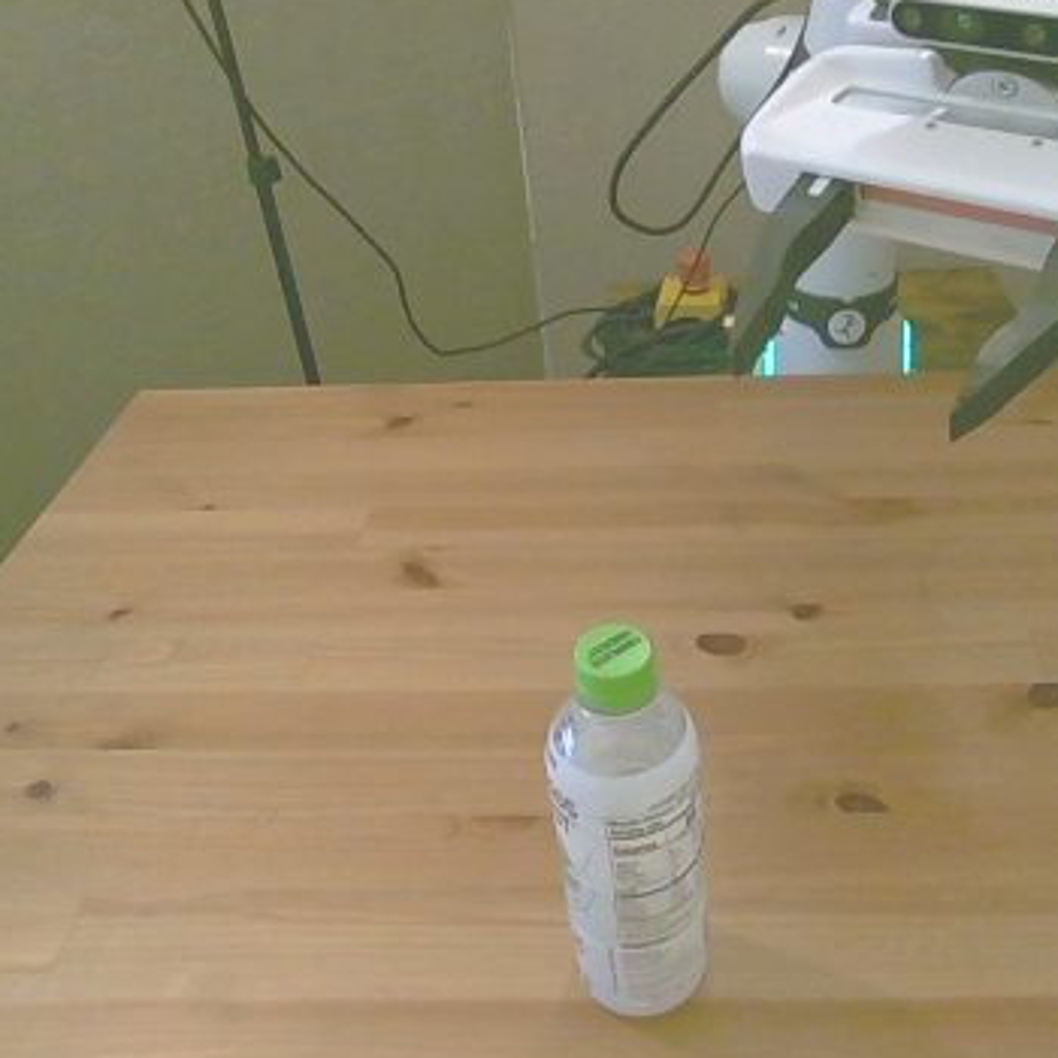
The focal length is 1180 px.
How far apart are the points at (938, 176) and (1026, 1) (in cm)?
8.9
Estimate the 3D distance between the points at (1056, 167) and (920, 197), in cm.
5.5
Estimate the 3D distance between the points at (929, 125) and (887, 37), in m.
0.055
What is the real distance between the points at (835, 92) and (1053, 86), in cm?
9.3
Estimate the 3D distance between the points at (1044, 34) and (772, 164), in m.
0.120
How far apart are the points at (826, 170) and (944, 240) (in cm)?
5.7
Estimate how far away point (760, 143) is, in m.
0.508
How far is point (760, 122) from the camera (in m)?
0.514
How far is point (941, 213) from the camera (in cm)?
48.5
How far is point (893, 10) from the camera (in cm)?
52.5
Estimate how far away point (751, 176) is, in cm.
51.8
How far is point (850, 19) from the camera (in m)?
0.530
